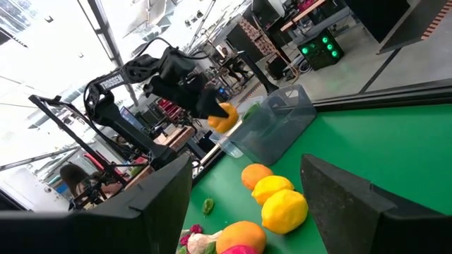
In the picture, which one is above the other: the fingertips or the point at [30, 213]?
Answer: the fingertips
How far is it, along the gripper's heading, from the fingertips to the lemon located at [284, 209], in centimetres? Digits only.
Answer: 15.7
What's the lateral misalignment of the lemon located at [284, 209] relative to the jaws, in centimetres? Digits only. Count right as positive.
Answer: +7.1
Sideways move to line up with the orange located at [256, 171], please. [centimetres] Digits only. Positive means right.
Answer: +5.0
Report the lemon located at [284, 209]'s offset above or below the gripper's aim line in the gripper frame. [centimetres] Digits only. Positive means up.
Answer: -15.9
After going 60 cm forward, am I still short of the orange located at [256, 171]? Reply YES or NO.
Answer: NO
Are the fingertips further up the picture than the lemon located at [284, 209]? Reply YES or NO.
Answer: YES
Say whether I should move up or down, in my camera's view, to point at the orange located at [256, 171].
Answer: down
